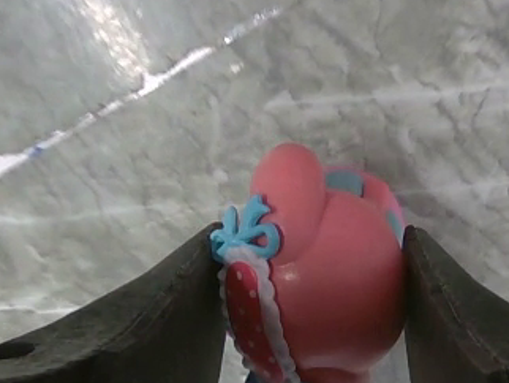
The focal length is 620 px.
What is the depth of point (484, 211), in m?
0.18
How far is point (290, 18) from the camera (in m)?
0.17
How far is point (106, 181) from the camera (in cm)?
18.3
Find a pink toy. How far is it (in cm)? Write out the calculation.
Location: (310, 254)
Opposite edges: (222, 284), (402, 284)
Size in pixels = 402 - 222 = 180 px
Actual size ≈ 3.7 cm
Distance from the camera = focal length * actual size / size in pixels = 620 * 3.7 / 180 = 12.7 cm
